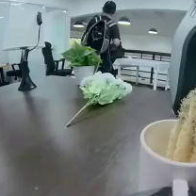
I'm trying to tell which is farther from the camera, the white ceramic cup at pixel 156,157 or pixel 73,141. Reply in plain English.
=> In this photo, of the white ceramic cup at pixel 156,157 and pixel 73,141, the more distant one is pixel 73,141.
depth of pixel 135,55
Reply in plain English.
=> The camera's distance to pixel 135,55 comes out to 3811 millimetres.
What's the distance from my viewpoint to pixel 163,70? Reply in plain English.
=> In camera coordinates, pixel 163,70 has a depth of 3028 millimetres.
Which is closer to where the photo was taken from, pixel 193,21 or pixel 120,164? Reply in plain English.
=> When pixel 193,21 and pixel 120,164 are compared by distance to the camera, the closer is pixel 193,21.
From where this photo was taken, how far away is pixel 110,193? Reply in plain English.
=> Along the camera's viewing axis, pixel 110,193 is 166 millimetres out.
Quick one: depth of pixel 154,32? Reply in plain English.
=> From the lens, pixel 154,32 is about 3693 millimetres away.
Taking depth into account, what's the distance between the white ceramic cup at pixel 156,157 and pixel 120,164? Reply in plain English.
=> Taking depth into account, the white ceramic cup at pixel 156,157 and pixel 120,164 are 124 millimetres apart.
